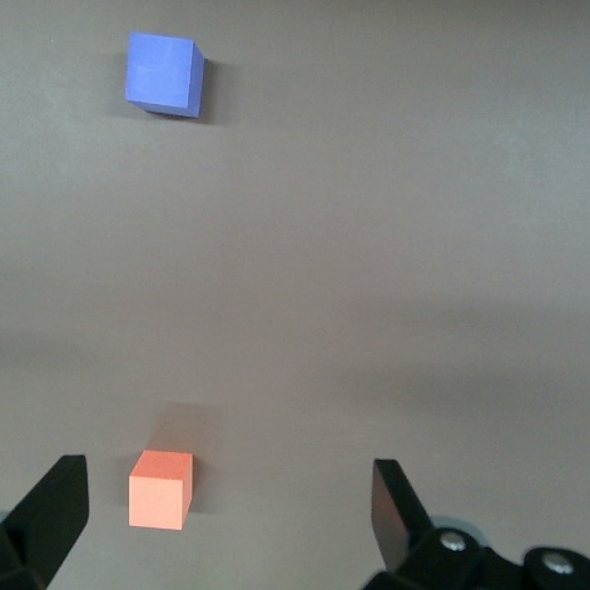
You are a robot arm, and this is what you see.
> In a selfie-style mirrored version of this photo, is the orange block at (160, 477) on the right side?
Yes
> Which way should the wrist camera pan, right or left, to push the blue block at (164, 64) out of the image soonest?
Right
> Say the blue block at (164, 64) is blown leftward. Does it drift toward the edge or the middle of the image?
The edge
